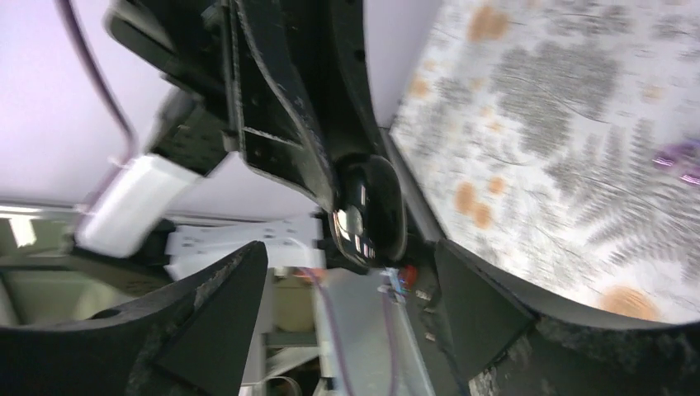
The camera sees the black earbud at a depth of 15.0 cm.
The left/right gap between the gripper fingers and the black earbud measures 0.7 cm right.
